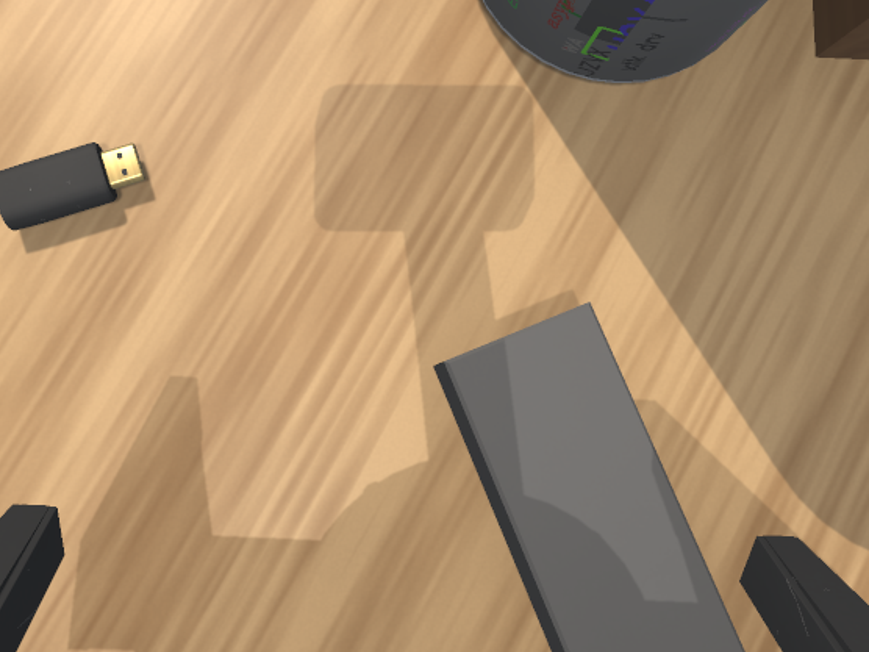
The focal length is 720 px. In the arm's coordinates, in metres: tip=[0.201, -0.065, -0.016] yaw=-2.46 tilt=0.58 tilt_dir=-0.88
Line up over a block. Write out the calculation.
Block: pixel (590, 510)
Spot straight below the gripper: (383, 489)
Error right in the picture ≈ 0.036 m
Error up in the picture ≈ 0.000 m
Picture right, in the arm's axes = (cos(yaw), sin(yaw)) = (cos(-2.46), sin(-2.46)) = (-0.777, -0.630)
Picture up, in the arm's axes = (-sin(yaw), cos(yaw)) = (0.630, -0.777)
Move = error right × picture right + error up × picture up = 0.036 × (-0.777, -0.630) + 0.000 × (0.630, -0.777) = (-0.028, -0.023) m
New position = tip + move = (0.201, -0.065) + (-0.028, -0.023) = (0.173, -0.088) m
Length of the move = √((-0.028)² + (-0.023)²) = 0.036 m
Lined up before moving (within 0.02 m)? 0.036 ≥ 0.02, so no
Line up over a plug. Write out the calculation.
Plug: pixel (64, 183)
Spot straight below the gripper: (383, 489)
Error right in the picture ≈ -0.068 m
Error up in the picture ≈ 0.058 m
Picture right, in the arm's axes = (cos(yaw), sin(yaw)) = (cos(-2.46), sin(-2.46)) = (-0.777, -0.630)
Picture up, in the arm's axes = (-sin(yaw), cos(yaw)) = (0.630, -0.777)
Move = error right × picture right + error up × picture up = -0.068 × (-0.777, -0.630) + 0.058 × (0.630, -0.777) = (0.089, -0.002) m
New position = tip + move = (0.201, -0.065) + (0.089, -0.002) = (0.290, -0.067) m
Length of the move = √(0.089² + (-0.002)²) = 0.089 m
Lined up before moving (within 0.02 m)? 0.089 ≥ 0.02, so no
